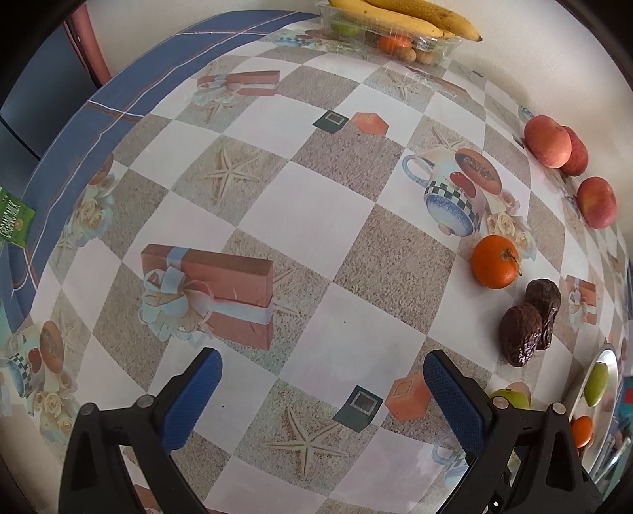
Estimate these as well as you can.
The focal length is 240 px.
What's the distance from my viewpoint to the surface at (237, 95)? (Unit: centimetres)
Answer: ~16.8 cm
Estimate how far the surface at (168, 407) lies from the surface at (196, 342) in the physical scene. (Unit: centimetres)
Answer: ~6.8 cm
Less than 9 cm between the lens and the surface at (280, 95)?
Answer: No
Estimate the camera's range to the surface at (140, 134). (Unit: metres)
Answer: ~0.155 m
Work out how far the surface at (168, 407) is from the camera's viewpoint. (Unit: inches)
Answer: ~2.4 in
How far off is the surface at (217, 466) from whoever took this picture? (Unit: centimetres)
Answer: ~10.8 cm
